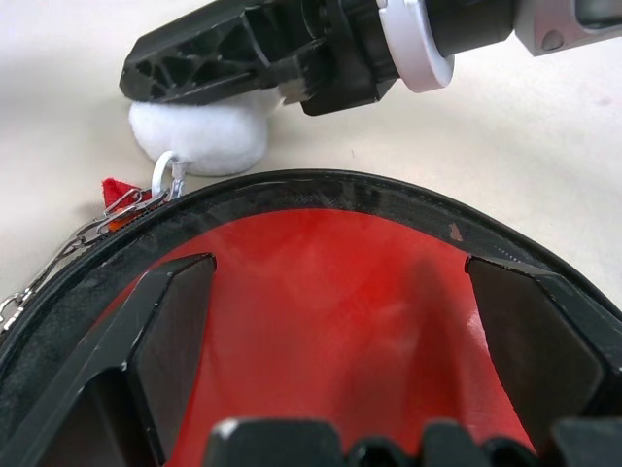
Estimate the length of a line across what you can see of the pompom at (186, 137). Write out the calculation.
Real size ≈ 4.9 cm
Edge pixels: (139, 142), (268, 130)
Size in the image = √((268 − 139)² + (142 − 130)²) = 130 px
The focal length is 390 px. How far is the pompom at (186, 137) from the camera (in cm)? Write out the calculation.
Distance from the camera = focal length × real size ÷ size in the image = 390 × 4.9 ÷ 130 = 14.7 cm
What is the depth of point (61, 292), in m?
0.10
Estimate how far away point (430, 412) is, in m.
0.10
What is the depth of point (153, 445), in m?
0.07
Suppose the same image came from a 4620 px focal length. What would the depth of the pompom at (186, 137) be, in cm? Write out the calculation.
Distance from the camera = focal length × real size ÷ size in the image = 4620 × 4.9 ÷ 130 = 174.1 cm
